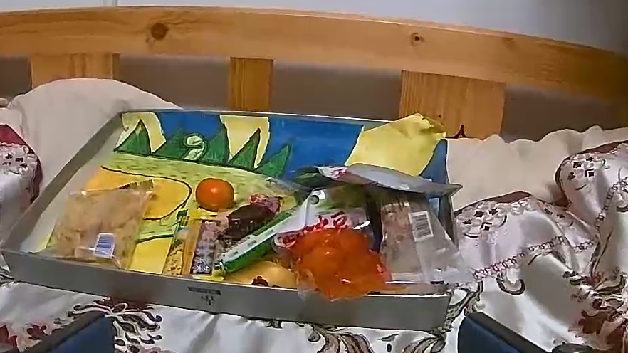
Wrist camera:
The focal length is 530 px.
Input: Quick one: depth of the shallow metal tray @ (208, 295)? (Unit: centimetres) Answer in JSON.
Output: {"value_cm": 36.3}
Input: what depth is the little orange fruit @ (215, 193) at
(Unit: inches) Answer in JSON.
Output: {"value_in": 18.3}
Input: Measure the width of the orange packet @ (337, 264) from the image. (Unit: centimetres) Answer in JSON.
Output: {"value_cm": 6.2}
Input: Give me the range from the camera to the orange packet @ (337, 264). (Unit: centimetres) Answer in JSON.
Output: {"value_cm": 36.1}
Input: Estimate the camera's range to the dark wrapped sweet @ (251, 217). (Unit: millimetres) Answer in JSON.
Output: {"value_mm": 439}
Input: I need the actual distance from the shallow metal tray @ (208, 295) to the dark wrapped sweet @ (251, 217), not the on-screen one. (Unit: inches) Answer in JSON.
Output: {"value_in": 3.7}
